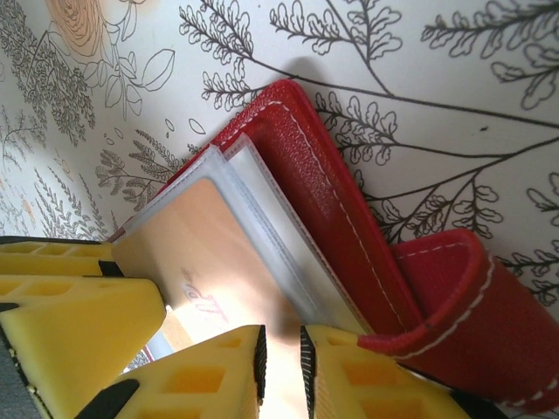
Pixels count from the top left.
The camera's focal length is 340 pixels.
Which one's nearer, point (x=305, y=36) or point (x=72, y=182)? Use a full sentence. From the camera's viewpoint, the closer of point (x=305, y=36) and point (x=72, y=182) is point (x=305, y=36).
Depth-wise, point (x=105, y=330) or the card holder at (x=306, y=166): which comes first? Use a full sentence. In the comparison between point (x=105, y=330) and the card holder at (x=306, y=166), the closer to the camera is the card holder at (x=306, y=166).
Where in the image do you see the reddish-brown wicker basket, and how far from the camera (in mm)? No reddish-brown wicker basket in view, so I can't say.
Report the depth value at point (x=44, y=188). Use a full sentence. Point (x=44, y=188) has a depth from the camera of 217mm.
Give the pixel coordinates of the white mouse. I don't see the white mouse anywhere in the frame.
